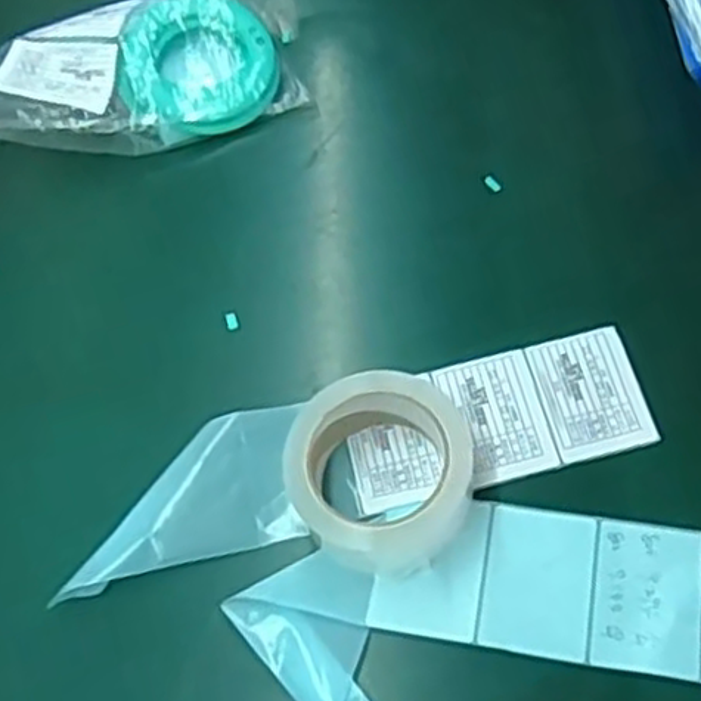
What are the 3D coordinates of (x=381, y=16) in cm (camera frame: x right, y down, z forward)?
(2.5, -26.6, 75.5)

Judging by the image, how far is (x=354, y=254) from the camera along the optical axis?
2.195 feet

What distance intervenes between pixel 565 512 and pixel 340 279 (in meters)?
0.223

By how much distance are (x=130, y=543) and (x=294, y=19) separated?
436 millimetres

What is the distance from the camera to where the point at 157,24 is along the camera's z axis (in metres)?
0.704

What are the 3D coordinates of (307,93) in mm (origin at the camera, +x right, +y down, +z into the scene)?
(-32, -195, 724)

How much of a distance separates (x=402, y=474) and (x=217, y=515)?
0.110m

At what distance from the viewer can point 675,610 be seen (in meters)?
0.520

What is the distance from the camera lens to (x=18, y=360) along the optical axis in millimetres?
644

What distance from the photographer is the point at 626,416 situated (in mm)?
574

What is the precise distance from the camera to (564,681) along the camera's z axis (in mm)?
511

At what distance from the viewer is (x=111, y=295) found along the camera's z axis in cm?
67.1

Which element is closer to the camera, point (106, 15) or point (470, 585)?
point (470, 585)

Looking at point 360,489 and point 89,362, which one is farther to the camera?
point 89,362

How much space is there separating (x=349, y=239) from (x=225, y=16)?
19.6 cm

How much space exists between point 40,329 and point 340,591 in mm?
274

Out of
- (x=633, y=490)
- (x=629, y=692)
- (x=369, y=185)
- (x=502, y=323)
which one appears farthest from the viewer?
(x=369, y=185)

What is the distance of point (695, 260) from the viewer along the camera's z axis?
609 millimetres

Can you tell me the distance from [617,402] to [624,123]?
25.0 centimetres

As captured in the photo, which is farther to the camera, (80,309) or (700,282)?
(80,309)

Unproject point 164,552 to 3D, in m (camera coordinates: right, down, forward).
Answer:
(-0.105, 0.115, 0.559)

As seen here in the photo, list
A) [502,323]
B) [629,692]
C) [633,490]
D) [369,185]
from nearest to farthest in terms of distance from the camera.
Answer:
[629,692] → [633,490] → [502,323] → [369,185]

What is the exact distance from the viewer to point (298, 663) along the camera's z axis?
0.524 meters
